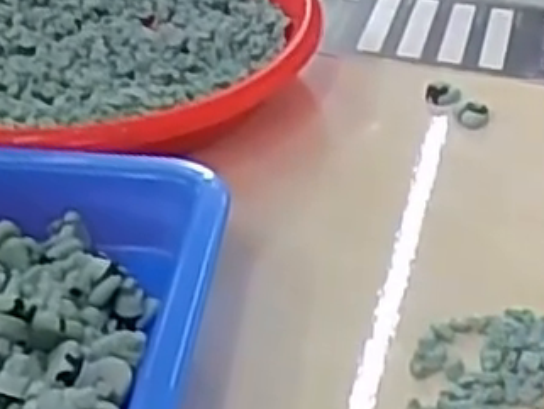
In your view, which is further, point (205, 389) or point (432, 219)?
point (432, 219)

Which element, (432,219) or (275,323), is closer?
(275,323)

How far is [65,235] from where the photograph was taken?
1.027 ft

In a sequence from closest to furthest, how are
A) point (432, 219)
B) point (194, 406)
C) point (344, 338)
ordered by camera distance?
1. point (194, 406)
2. point (344, 338)
3. point (432, 219)

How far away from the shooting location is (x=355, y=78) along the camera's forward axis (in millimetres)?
413

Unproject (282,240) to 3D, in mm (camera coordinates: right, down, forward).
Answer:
(3, 11, 334)

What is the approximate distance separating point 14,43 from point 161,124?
0.322 feet

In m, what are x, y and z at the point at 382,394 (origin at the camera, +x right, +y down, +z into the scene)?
(0.029, 0.049, 0.281)

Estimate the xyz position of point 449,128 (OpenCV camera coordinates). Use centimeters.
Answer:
(6.3, -2.7, 38.2)

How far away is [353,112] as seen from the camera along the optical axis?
39.3cm

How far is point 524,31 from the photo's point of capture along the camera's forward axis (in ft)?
1.471

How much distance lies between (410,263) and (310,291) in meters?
0.031

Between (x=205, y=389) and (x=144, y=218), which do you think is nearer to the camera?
(x=205, y=389)

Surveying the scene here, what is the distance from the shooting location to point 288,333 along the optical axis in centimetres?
30.1

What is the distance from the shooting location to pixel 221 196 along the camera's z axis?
31.5 cm

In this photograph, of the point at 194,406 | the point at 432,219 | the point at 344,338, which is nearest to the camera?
the point at 194,406

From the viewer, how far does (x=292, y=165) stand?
0.363m

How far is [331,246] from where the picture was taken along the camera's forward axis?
33.5 cm

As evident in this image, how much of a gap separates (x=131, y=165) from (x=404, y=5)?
0.192 metres

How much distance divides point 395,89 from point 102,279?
0.521 feet

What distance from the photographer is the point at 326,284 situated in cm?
32.0

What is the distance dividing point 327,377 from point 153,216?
2.79 inches
